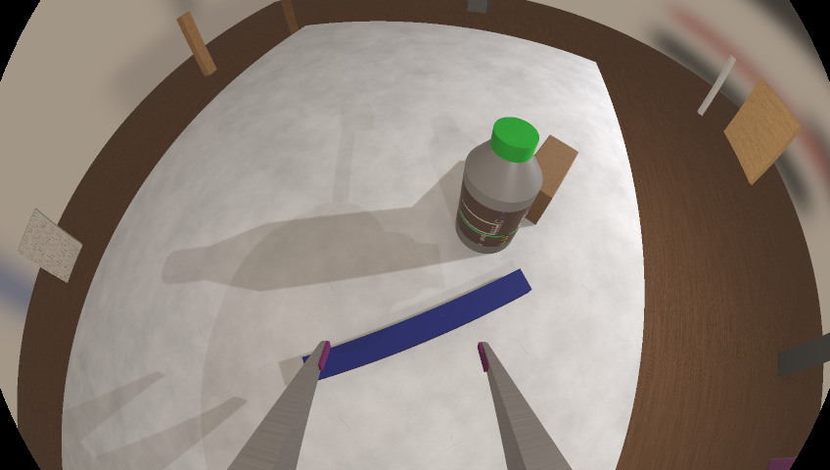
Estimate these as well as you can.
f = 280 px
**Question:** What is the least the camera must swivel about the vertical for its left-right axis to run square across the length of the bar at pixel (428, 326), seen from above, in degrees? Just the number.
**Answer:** 72

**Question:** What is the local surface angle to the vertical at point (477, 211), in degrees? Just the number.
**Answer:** 0

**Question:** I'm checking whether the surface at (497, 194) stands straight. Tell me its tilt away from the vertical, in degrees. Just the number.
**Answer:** 33

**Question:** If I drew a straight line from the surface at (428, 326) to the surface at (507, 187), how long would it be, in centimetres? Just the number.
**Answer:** 12.0

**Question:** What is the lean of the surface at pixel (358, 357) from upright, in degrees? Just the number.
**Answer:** 90

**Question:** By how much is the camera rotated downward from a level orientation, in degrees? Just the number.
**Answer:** 62

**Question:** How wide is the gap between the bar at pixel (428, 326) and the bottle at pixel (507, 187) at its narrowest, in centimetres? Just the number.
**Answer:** 2.5

